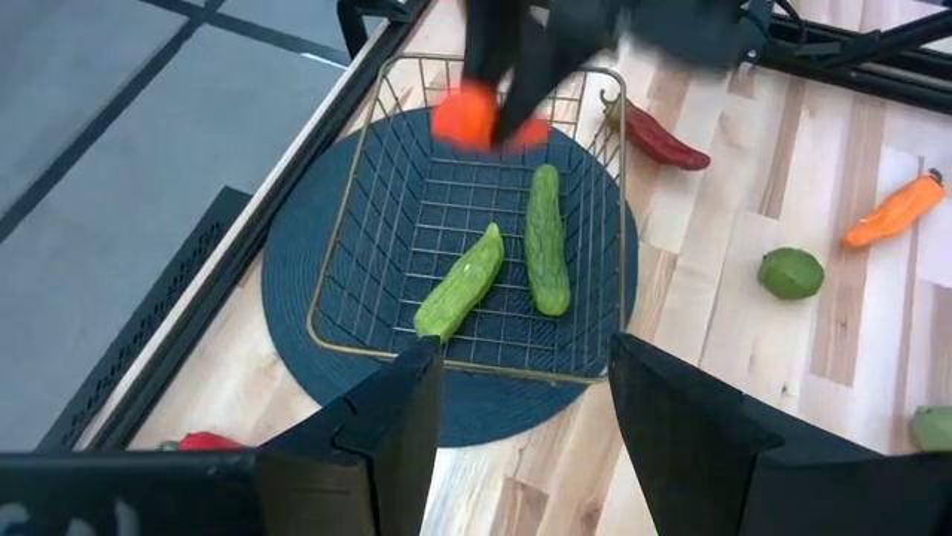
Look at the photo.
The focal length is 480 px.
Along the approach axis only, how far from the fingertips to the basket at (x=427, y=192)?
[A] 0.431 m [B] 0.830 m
A
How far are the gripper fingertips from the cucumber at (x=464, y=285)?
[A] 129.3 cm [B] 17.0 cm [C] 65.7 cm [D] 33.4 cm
D
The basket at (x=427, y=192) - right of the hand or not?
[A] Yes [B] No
B
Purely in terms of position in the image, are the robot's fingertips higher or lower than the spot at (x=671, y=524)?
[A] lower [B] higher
B
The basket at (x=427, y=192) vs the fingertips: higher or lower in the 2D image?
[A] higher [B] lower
A
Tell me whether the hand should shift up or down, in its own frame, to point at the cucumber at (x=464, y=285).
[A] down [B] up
A
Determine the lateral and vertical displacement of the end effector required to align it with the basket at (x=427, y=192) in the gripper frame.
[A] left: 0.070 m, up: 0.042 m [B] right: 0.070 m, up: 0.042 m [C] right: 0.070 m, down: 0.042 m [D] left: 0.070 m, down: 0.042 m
D
